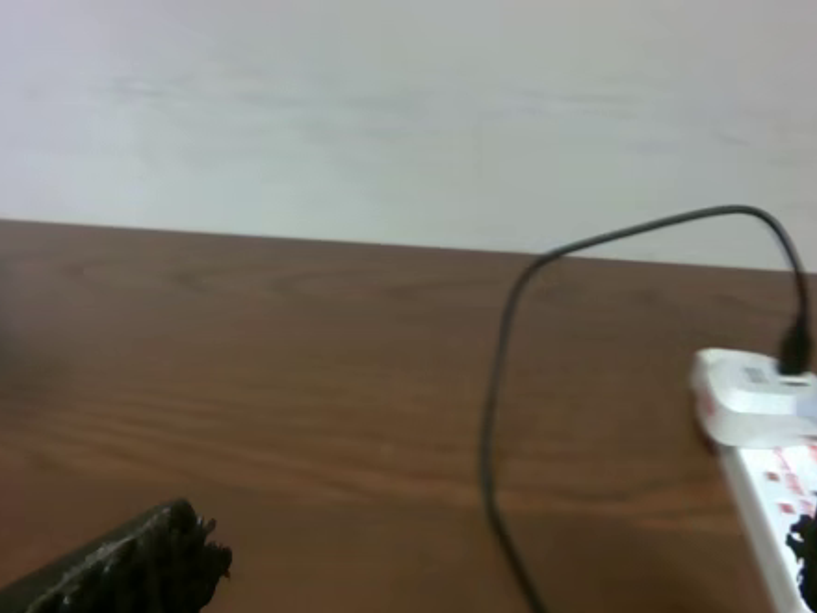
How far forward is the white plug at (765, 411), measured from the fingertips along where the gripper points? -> 21.0 centimetres
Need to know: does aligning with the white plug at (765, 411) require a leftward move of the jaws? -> no
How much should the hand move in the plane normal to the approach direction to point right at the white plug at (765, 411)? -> right 14.7 centimetres, down 10.5 centimetres
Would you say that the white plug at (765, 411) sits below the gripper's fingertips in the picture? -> no
